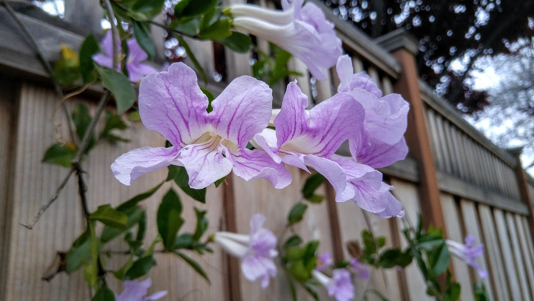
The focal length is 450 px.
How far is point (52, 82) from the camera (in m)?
0.656
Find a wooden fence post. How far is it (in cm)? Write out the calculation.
Location: (415, 124)
Edges: (398, 31), (444, 233)
Apparent span = sqrt((444 - 398)^2 + (233 - 31)^2) = 207 px
True span: about 66.1 cm
Depth = focal length * true span / apparent span = 450 * 66.1 / 207 = 143.7 cm
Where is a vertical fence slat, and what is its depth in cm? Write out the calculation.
Location: (457, 237)
Edges: (446, 193), (467, 300)
Apparent span = sqrt((467 - 446)^2 + (300 - 193)^2) = 109 px
True span: about 37.2 cm
Depth = focal length * true span / apparent span = 450 * 37.2 / 109 = 153.6 cm
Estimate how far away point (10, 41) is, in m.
0.601
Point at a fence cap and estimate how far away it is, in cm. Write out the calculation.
Location: (398, 41)
Edges: (375, 38), (419, 43)
Apparent span = sqrt((419 - 375)^2 + (43 - 38)^2) = 44 px
True span: about 15.2 cm
Depth = focal length * true span / apparent span = 450 * 15.2 / 44 = 155.5 cm
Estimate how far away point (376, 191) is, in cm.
41.6
